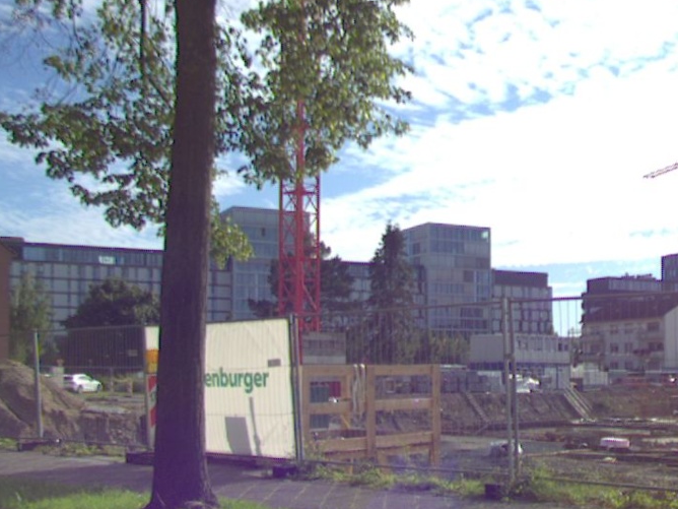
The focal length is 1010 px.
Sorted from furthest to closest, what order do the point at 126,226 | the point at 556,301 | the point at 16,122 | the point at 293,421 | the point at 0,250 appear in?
the point at 0,250
the point at 293,421
the point at 126,226
the point at 16,122
the point at 556,301

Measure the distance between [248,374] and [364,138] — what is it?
150 inches

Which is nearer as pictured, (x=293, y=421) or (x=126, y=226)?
(x=126, y=226)

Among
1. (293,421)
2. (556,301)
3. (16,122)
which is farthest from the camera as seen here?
(293,421)

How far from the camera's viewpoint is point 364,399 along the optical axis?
14718 mm

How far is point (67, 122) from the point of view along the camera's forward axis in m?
11.2

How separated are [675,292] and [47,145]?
6.47m

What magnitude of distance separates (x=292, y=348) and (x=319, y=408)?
5.30ft

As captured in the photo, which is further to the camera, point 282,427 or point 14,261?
point 14,261

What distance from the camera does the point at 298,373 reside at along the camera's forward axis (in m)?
12.8

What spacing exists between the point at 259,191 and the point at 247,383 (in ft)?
10.3

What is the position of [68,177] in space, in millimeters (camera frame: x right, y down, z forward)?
(-2755, -751, 11033)

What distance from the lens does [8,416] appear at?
147 ft

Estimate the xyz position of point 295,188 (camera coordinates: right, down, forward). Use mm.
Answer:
(-422, -652, 10667)

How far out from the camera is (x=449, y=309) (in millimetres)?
10995

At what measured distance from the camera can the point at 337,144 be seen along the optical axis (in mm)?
11338

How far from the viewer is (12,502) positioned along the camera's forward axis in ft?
33.7

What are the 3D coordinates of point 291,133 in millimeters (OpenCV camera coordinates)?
(-488, -1296, 11595)

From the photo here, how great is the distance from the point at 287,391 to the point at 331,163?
318cm

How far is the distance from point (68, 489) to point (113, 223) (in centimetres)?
292

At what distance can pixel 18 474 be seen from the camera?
1407 centimetres

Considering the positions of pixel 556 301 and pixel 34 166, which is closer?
pixel 556 301

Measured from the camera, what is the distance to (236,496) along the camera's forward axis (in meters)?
11.0
